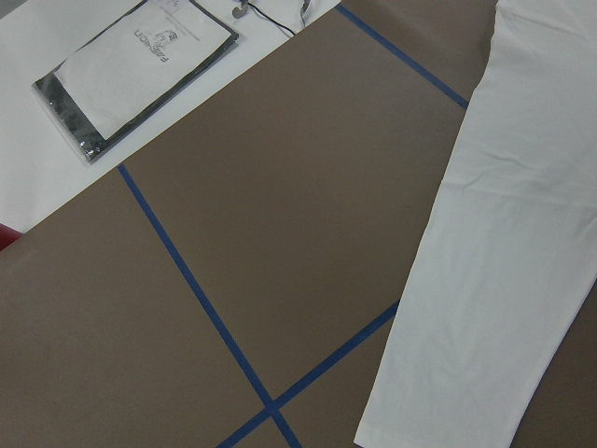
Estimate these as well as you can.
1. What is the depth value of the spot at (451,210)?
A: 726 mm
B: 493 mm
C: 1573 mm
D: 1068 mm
B
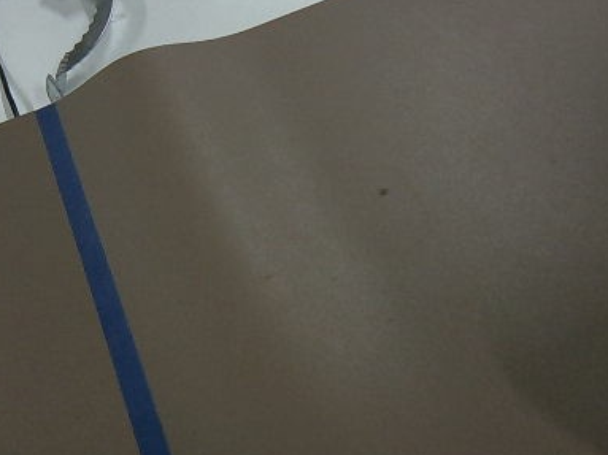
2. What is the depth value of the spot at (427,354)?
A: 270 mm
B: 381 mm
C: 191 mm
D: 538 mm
A
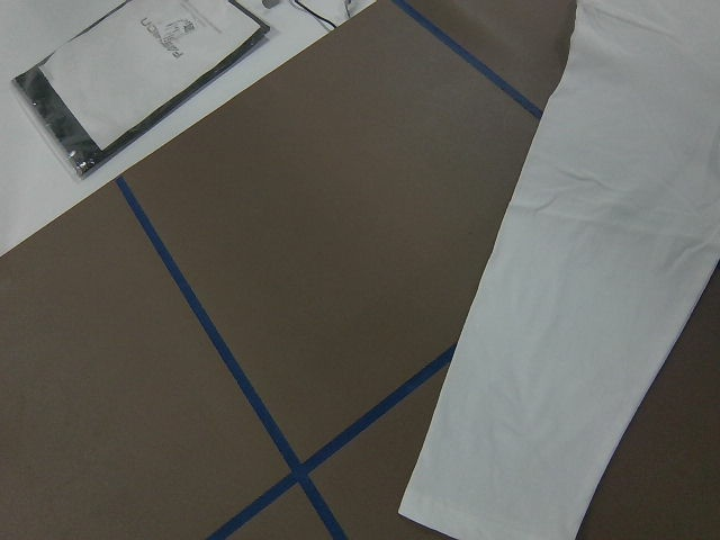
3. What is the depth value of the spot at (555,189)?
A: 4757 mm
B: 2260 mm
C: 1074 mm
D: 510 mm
D
